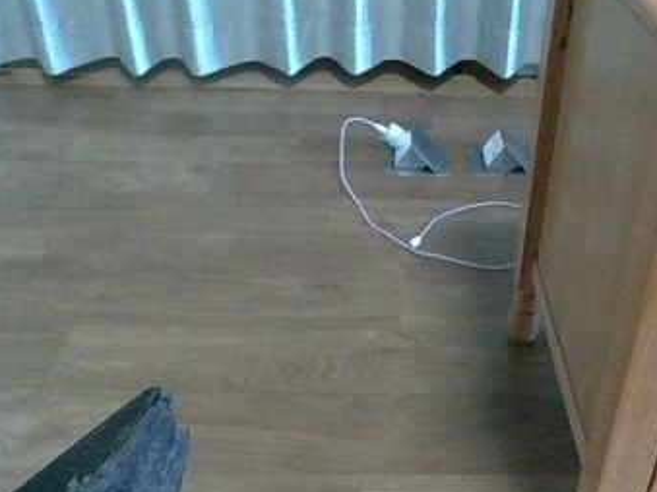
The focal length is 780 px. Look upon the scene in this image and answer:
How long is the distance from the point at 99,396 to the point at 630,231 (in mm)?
653

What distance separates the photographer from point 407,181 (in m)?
1.332

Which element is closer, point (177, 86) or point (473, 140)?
point (473, 140)

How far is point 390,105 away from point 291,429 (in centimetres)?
93.7

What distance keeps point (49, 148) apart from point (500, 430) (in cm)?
102.0

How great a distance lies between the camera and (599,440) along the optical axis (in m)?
0.526

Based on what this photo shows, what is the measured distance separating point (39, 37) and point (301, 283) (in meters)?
0.938

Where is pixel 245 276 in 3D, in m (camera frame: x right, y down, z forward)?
(-0.114, 0.042, 1.103)

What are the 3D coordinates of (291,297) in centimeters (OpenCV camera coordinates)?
(-4.7, 7.0, 105.4)

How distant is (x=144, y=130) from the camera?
1.533 m

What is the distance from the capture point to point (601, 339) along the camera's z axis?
55.5 centimetres

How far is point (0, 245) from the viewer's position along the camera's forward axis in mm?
1188

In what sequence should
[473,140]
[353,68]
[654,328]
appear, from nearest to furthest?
[654,328] → [473,140] → [353,68]

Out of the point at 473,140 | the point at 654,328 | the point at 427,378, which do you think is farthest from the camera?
the point at 473,140

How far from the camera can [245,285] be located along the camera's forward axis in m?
1.080

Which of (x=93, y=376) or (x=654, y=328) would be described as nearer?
(x=654, y=328)

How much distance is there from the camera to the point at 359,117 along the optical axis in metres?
1.575

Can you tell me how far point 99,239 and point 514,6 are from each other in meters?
0.938

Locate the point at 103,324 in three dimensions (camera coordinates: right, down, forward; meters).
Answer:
(-0.284, 0.101, 1.021)

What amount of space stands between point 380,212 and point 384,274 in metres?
0.178

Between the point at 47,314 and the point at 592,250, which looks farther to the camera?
the point at 47,314

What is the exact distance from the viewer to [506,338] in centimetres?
96.2

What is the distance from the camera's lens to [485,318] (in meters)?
0.995
